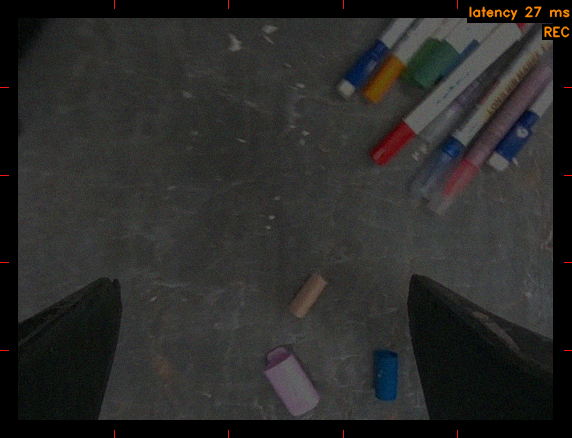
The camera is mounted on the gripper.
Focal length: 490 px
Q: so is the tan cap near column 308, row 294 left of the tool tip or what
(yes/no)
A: no
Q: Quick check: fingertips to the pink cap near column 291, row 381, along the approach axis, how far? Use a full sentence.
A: Depth-wise, along the approach, the pink cap near column 291, row 381 lies in front of the fingers by 4.8 cm.
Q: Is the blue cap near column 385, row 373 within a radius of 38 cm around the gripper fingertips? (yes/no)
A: yes
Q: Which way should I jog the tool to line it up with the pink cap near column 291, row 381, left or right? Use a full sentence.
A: Aligning the TCP with the pink cap near column 291, row 381 requires a shift to the right.
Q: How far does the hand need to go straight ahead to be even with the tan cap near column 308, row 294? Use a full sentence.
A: Projected onto the approach axis, the distance from the fingertips to the tan cap near column 308, row 294 comes to 9.5 cm.
